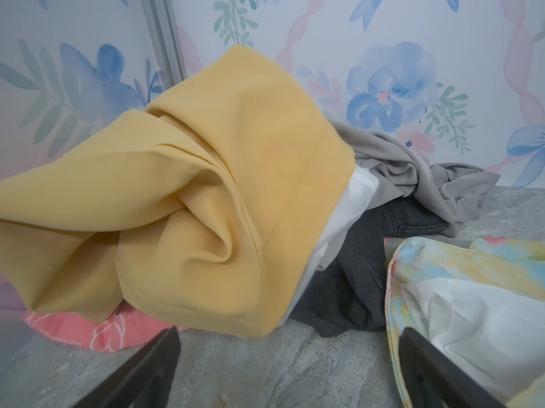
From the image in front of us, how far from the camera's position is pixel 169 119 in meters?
0.196

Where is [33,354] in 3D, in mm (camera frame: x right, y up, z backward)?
(-207, -123, -212)

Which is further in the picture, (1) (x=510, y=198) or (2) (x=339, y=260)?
(1) (x=510, y=198)

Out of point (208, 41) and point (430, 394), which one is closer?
point (430, 394)

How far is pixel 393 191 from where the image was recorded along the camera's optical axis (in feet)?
0.867

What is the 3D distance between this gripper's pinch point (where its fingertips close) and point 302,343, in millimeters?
125

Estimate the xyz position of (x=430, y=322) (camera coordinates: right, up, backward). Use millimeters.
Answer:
(133, -93, -180)

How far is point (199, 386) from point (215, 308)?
9.0 cm

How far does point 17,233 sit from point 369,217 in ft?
0.975

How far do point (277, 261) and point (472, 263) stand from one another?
0.592 ft

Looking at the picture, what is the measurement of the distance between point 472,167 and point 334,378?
0.405m

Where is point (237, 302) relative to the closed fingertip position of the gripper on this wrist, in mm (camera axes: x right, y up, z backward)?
(-26, -2, -43)

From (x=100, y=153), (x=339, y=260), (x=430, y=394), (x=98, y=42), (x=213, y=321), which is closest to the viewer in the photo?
(x=430, y=394)

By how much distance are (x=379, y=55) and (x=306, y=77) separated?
0.127 meters

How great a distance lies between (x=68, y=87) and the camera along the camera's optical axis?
0.301 m

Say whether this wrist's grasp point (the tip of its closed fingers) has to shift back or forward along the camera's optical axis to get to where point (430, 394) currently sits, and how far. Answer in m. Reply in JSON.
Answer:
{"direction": "back", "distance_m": 0.019}

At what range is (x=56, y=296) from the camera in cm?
16.5

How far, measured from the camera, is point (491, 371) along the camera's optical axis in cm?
14.3

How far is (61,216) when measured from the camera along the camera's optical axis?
4.78 inches

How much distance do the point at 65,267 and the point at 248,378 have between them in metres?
0.153

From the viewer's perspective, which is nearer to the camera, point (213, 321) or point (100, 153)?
point (100, 153)

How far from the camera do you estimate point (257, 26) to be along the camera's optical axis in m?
0.400

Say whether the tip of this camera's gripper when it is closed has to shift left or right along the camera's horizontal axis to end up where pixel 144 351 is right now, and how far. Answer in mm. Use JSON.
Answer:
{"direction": "left", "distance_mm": 48}

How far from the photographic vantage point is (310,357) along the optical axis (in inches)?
7.43

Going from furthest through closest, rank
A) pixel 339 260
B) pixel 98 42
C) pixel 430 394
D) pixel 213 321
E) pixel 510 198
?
pixel 510 198 > pixel 98 42 > pixel 339 260 > pixel 213 321 > pixel 430 394

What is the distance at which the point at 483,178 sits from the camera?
339 millimetres

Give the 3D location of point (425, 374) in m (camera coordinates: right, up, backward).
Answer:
(0.052, -0.054, -0.073)
